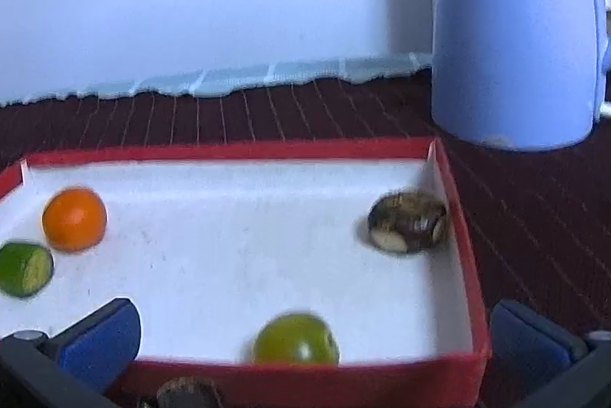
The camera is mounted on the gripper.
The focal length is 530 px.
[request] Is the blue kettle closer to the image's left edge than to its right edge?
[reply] no
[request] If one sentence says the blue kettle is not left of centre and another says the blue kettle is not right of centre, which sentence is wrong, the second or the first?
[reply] the second
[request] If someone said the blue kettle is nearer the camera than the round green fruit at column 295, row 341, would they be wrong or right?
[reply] wrong
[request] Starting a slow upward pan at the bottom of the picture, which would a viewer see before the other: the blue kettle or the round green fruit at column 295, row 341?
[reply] the round green fruit
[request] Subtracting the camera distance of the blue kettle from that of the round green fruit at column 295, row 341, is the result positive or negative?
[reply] negative
